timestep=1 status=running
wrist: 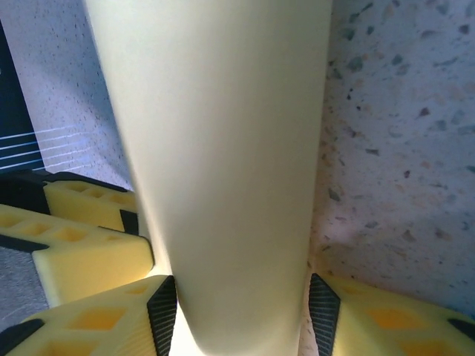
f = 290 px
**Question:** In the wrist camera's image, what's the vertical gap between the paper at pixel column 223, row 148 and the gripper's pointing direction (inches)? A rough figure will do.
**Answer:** 2 inches up

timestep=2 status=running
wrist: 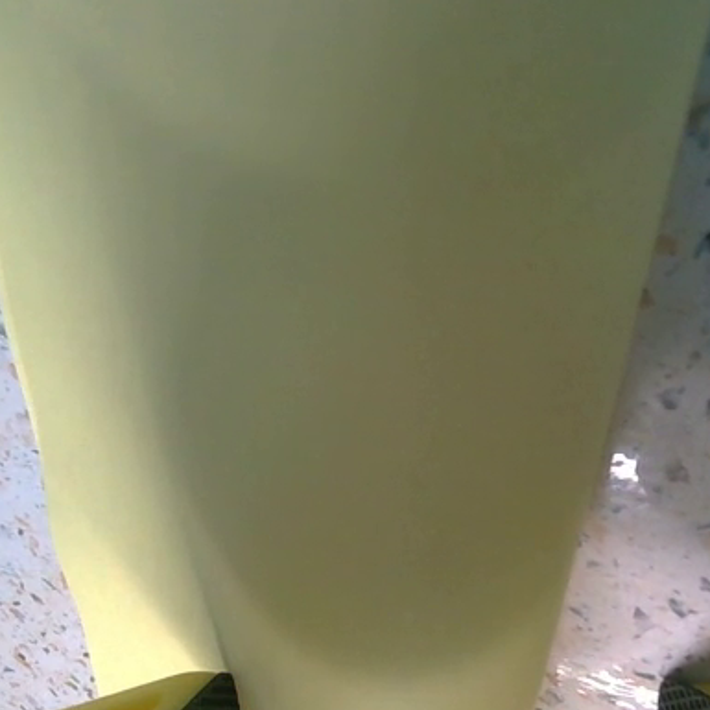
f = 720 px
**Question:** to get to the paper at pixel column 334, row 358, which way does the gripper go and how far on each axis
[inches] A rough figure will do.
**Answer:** 1 inch left; 2 inches up; 0 inches forward

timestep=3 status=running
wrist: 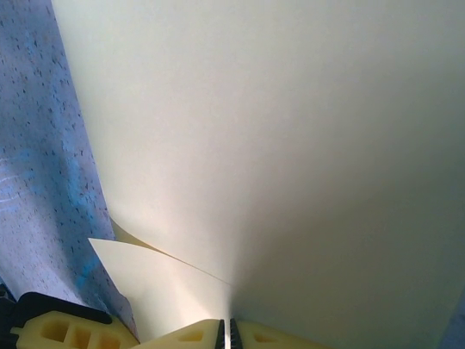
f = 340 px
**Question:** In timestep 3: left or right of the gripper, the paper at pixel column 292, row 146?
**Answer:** Right

